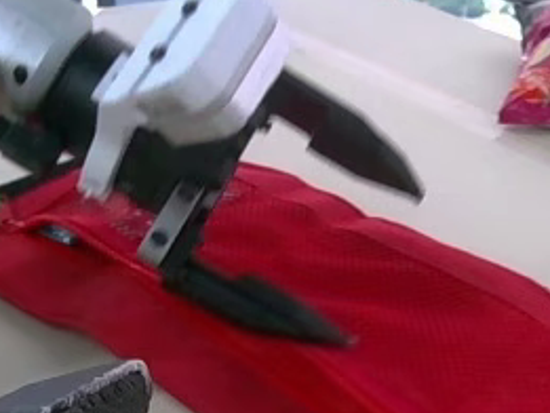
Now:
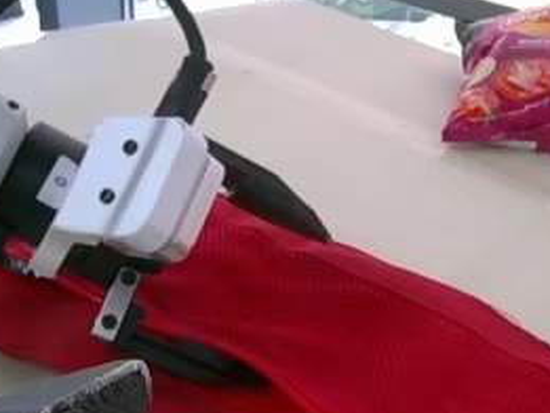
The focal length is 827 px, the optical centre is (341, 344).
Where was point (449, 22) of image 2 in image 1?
[509, 7]
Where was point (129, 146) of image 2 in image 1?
moved
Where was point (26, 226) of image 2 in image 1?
moved
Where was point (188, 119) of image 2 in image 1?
moved
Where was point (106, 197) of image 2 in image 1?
moved
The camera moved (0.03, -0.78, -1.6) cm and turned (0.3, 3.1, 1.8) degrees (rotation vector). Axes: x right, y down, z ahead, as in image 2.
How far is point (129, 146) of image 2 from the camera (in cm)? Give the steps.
Match in image 1: it moved, so can't triangulate
Depth by eye ≈ 29.2 cm
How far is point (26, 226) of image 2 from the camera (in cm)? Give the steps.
Match in image 1: it moved, so can't triangulate
Depth by eye ≈ 32.9 cm
